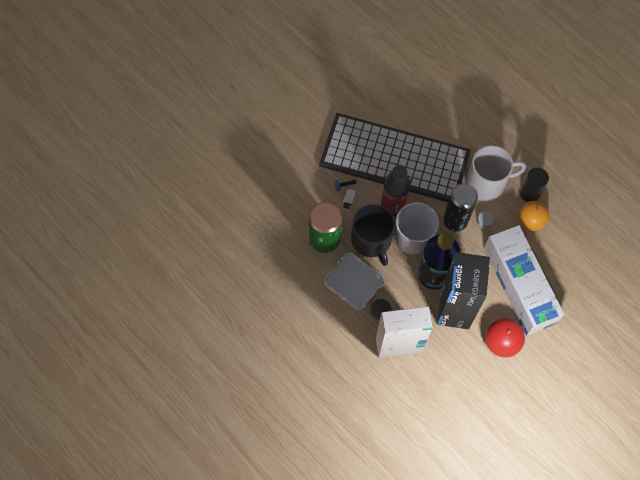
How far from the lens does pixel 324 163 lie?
2.12 m

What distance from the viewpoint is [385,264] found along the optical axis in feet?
6.57

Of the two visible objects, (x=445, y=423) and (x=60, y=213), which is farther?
(x=60, y=213)

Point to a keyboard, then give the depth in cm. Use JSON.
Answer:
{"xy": [391, 148], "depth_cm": 212.9}

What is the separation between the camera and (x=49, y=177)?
6.942 ft

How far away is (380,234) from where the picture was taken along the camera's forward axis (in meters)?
2.07

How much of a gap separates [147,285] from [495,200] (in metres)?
0.75

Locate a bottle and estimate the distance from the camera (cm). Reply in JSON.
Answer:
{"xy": [437, 260], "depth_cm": 189.9}

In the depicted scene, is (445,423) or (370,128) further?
(370,128)

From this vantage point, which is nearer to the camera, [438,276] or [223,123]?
[438,276]

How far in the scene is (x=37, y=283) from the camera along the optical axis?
79.96 inches

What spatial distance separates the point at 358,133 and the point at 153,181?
1.473 ft

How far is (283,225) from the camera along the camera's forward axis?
208.1cm

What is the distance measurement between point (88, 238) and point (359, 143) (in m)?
0.60

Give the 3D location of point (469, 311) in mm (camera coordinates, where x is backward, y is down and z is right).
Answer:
(-1895, 136, 284)

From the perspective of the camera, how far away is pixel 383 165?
2.11 metres

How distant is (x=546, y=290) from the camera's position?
6.427ft

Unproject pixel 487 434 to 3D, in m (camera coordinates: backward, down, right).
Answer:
(-1.929, 0.376, 0.324)

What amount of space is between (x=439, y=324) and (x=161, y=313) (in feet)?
1.84
